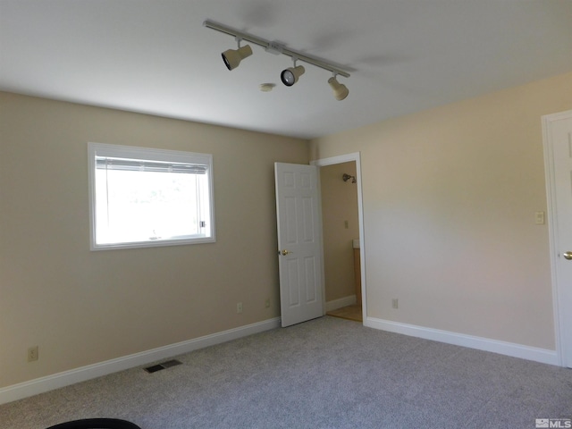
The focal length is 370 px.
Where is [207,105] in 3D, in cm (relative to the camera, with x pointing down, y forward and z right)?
(-104, 349, -74)

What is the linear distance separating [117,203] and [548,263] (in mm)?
3940

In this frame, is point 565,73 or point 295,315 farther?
point 295,315

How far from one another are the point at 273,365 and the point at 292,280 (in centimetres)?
148

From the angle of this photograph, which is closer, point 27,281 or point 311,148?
point 27,281

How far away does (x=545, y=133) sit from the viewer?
10.4 ft

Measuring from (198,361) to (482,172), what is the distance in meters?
3.29

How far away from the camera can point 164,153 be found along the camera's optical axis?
12.6 ft

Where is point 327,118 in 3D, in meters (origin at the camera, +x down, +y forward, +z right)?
(-1.08, 4.13, 0.47)

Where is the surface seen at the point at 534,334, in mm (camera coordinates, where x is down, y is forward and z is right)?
(1058, 3248, 2191)

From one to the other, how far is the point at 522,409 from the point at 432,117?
9.03 feet

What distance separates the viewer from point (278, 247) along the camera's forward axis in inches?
184

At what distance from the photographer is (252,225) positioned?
4539 mm

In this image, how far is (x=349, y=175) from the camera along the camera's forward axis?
5816mm

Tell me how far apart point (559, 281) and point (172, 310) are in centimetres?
358

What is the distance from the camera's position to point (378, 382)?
2.96m

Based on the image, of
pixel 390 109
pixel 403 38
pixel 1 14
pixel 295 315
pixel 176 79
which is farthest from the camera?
pixel 295 315

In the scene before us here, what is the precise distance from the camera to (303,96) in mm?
3355

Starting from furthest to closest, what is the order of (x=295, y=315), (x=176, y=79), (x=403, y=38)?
1. (x=295, y=315)
2. (x=176, y=79)
3. (x=403, y=38)

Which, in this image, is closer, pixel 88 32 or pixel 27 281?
pixel 88 32

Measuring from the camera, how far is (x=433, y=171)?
392 cm

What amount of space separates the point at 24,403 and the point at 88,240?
133 cm

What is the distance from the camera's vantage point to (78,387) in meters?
3.09
